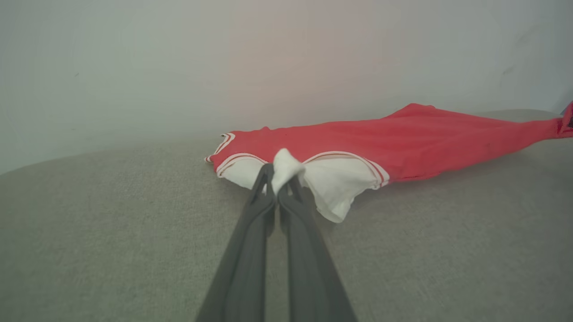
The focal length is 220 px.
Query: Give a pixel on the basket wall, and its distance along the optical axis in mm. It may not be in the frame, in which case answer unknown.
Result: unknown
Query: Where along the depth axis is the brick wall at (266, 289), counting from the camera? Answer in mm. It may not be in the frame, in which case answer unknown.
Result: unknown
